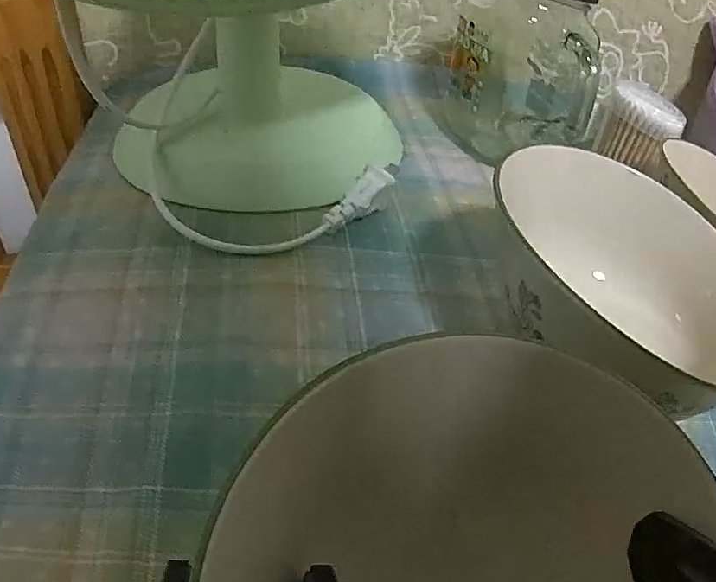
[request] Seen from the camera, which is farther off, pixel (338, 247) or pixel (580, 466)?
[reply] Pixel (338, 247)
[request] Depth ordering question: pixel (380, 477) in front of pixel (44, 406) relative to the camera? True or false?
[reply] True
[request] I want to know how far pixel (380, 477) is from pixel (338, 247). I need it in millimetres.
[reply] ~144mm
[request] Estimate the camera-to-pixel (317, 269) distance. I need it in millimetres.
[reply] ~236mm
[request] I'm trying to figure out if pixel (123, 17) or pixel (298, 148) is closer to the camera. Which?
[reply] Pixel (298, 148)
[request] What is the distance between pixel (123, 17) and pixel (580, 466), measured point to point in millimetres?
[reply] ~418mm
